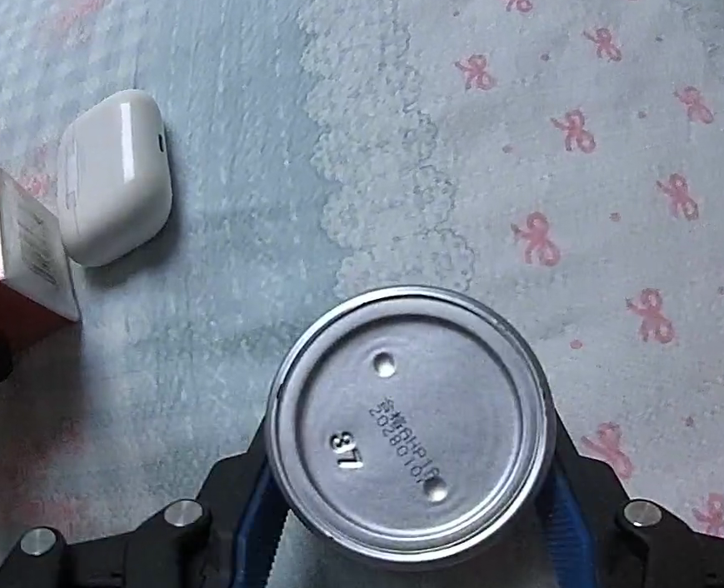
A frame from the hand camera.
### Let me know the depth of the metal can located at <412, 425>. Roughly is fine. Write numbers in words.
three inches

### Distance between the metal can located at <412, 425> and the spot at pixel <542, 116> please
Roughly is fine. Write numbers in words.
four inches

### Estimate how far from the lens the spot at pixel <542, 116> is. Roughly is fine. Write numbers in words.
six inches

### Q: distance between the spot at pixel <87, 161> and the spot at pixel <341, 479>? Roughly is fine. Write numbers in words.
five inches

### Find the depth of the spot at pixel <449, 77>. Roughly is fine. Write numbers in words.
six inches

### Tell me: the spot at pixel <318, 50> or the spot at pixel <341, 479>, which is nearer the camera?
the spot at pixel <341, 479>

